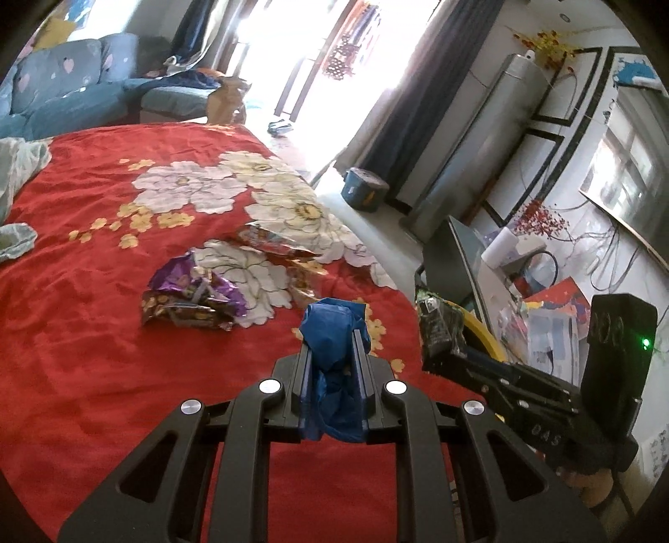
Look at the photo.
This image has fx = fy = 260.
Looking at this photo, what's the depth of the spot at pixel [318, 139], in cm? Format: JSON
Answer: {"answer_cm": 139.3}
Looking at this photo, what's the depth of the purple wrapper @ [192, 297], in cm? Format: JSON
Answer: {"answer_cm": 18.0}
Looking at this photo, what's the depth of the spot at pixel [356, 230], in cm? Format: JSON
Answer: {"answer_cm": 165.4}
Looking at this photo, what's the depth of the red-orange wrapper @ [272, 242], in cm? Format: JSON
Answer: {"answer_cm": 26.3}
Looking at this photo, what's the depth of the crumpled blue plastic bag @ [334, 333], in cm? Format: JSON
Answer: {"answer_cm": 10.8}
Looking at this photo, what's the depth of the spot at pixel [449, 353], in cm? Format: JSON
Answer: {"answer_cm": 15.6}
